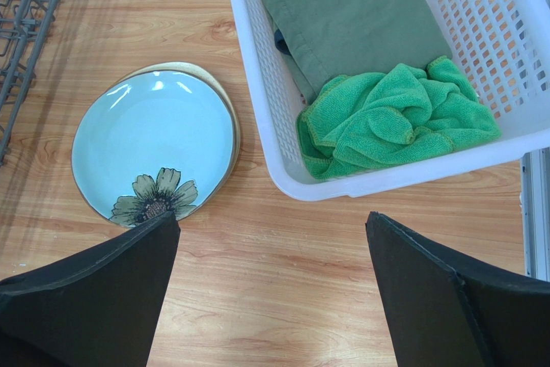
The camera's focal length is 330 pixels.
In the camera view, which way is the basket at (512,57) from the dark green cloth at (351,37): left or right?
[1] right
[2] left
1
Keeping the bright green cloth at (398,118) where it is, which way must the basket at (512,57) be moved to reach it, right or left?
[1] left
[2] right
1
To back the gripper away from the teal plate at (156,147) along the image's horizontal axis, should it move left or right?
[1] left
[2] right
2
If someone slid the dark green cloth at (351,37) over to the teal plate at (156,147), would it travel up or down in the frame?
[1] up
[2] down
2
